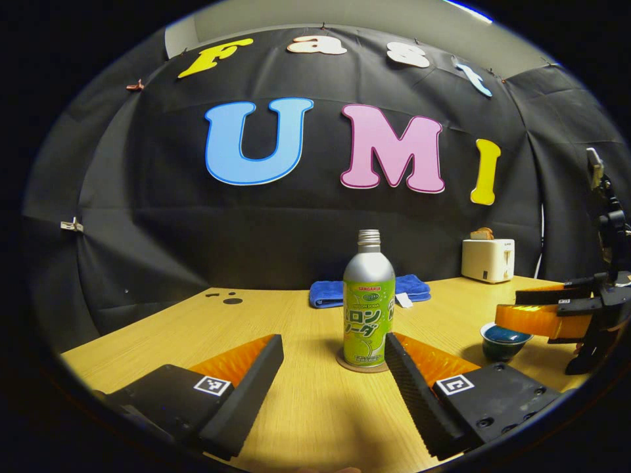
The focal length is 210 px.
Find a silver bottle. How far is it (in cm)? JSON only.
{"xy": [368, 309], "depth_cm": 22.4}
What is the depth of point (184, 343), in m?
0.259
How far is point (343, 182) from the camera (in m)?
0.566
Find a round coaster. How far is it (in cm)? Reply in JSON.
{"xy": [365, 370], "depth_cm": 22.5}
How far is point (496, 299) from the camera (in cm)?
42.3
